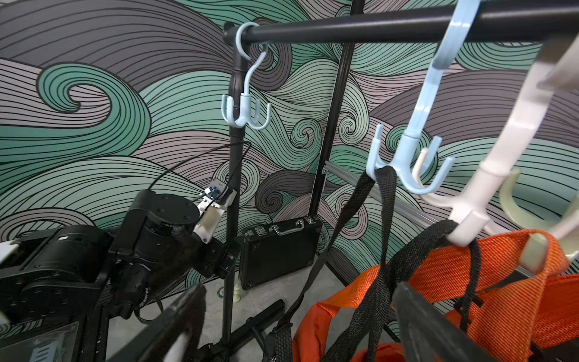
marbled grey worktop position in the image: not in frame
